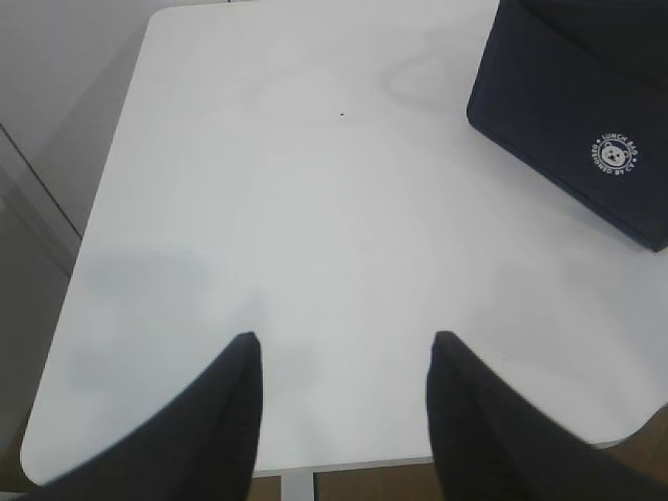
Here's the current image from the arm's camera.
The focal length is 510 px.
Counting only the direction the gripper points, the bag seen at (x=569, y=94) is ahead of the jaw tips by 0.272 m.
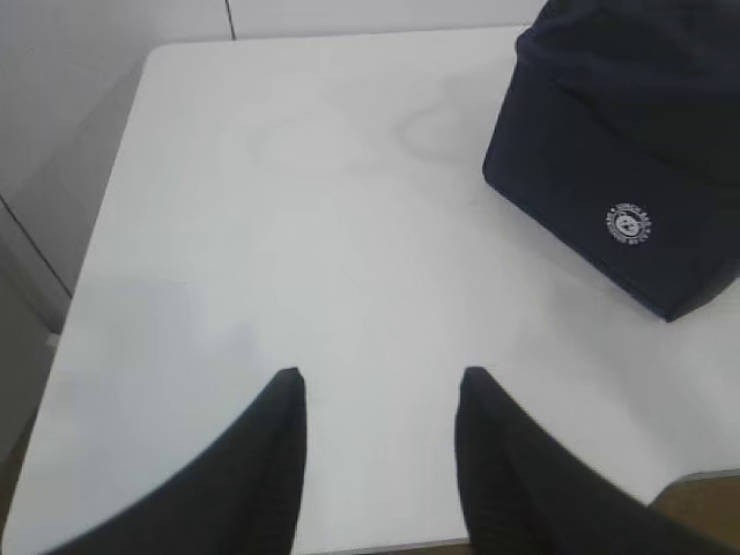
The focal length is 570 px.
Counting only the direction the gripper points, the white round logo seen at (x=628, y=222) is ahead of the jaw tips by 0.269 m.
